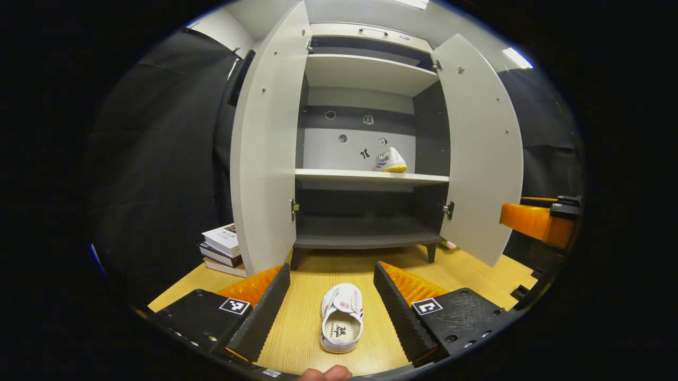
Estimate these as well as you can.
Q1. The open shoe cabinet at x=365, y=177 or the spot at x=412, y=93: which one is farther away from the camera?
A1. the spot at x=412, y=93

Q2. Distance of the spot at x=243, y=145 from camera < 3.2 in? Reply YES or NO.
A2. NO

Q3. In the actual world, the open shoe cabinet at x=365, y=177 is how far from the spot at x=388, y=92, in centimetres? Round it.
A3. 53 cm

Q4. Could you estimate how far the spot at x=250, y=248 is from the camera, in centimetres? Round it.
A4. 17 cm

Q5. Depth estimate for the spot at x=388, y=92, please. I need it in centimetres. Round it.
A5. 61 cm

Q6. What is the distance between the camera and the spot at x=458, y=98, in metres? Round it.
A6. 0.32 m

